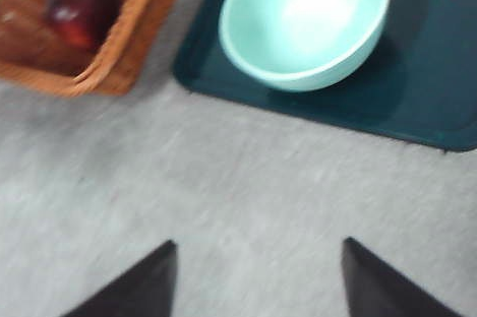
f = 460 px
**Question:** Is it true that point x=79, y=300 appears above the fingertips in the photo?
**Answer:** no

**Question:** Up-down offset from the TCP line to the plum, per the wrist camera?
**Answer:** 0.034 meters up

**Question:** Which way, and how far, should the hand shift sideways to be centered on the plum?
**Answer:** 0.157 meters left

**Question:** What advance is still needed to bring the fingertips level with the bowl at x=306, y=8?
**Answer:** ~0.285 meters

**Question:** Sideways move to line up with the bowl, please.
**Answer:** 0.040 meters right

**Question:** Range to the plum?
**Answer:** ~0.399 meters

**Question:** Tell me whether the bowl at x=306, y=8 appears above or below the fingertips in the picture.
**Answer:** above

